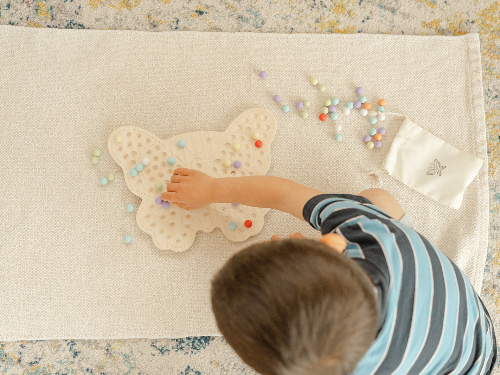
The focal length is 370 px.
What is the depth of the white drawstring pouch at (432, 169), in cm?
81.0
